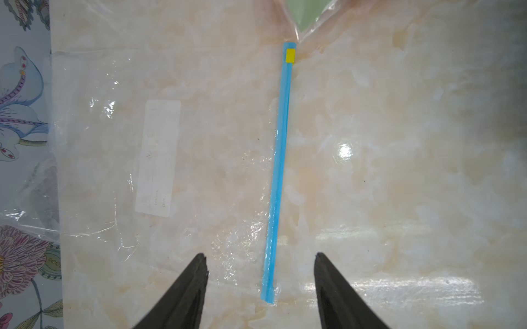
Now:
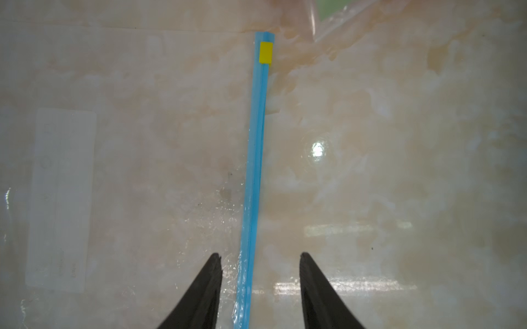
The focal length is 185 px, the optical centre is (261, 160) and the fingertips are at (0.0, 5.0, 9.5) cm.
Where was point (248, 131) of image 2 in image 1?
[272, 109]
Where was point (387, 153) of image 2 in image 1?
[369, 111]
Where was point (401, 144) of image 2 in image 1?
[379, 103]
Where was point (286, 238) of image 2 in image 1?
[300, 178]
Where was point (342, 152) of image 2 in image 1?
[335, 114]
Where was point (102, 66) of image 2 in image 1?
[175, 78]
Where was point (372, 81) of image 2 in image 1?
[352, 62]
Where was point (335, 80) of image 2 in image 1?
[325, 66]
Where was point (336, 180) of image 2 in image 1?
[332, 134]
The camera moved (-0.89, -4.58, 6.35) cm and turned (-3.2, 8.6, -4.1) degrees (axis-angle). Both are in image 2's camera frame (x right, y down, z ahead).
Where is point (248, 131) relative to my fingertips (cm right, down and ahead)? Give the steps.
In image 1: (272, 109)
Lens distortion: small, but non-square pixels can throw off triangulation
Estimated depth ≈ 14.0 cm
Right of the camera = (x - centre x) · depth / focal length = (248 - 261) · 14.0 / 185 = -1.0 cm
Down from the camera = (y - centre y) · depth / focal length = (131 - 160) · 14.0 / 185 = -2.2 cm
From the fingertips = (right, down, depth) - fingertips = (-1.0, -2.2, 14.0) - (0.0, 5.0, 9.5) = (-1.0, -7.2, 4.5) cm
Is that point where the fingertips would close? no
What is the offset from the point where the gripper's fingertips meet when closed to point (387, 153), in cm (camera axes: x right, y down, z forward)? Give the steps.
In image 1: (369, 111)
Lens distortion: small
Without the rotation = (369, 111) rotated by (3.2, -8.6, 4.1) degrees = (339, 110)
Parallax in x = 339 - 387 = -48 px
Pixels from centre = 339 - 261 = 78 px
Depth = (focal length · move right - pixels from centre · move ahead) / parallax = (185 · (-0.89) - 78 · 6.35) / (-48) = (-164.65 - 495.3) / (-48) = -659.95 / (-48) = 13.7 cm
Right of the camera = (x - centre x) · depth / focal length = (387 - 261) · 13.7 / 185 = 9.3 cm
Down from the camera = (y - centre y) · depth / focal length = (153 - 160) · 13.7 / 185 = -0.5 cm
From the fingertips = (right, down, depth) - fingertips = (9.3, -0.5, 13.7) - (0.0, 5.0, 9.5) = (9.3, -5.5, 4.2) cm
Is that point where the fingertips would close? no
